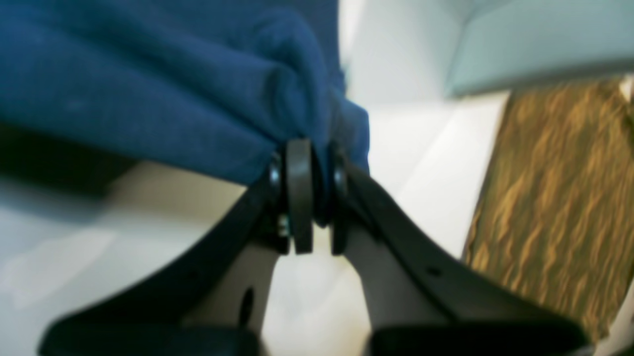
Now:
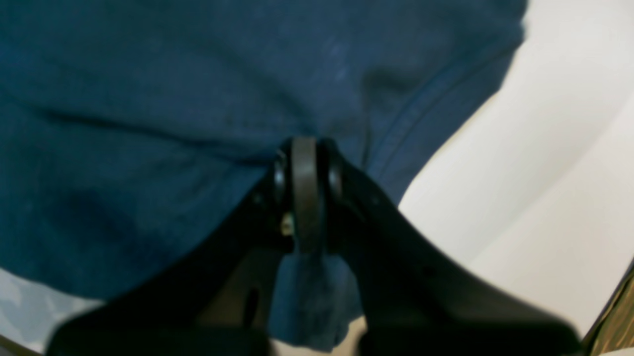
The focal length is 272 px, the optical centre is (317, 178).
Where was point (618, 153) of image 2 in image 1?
[406, 208]
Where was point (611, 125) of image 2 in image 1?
[396, 194]
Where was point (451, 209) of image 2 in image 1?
[306, 261]
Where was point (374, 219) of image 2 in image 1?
on the gripper
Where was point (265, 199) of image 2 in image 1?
on the gripper
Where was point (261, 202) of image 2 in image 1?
on the gripper
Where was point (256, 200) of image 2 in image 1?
on the gripper
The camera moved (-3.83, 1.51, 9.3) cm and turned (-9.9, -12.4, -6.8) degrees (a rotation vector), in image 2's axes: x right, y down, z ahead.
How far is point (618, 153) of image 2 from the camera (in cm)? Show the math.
Match in image 1: (406, 208)
Lens distortion: too large to triangulate
Depth ≈ 16.7 cm
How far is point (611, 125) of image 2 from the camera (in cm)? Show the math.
Match in image 1: (396, 194)
Lens distortion: small
Corrected for the turn = (396, 194) rotated by (9.9, 12.4, 6.8) degrees = (466, 160)
Shift in x = 466 - 611 = -145 px
Pixels from centre = 466 - 317 = 149 px
Depth = (focal length * move right - pixels from centre * move ahead) / shift = (272 * (-3.83) - 149 * 9.3) / (-145) = (-1041.76 - 1385.7) / (-145) = -2427.46 / (-145) = 16.7 cm
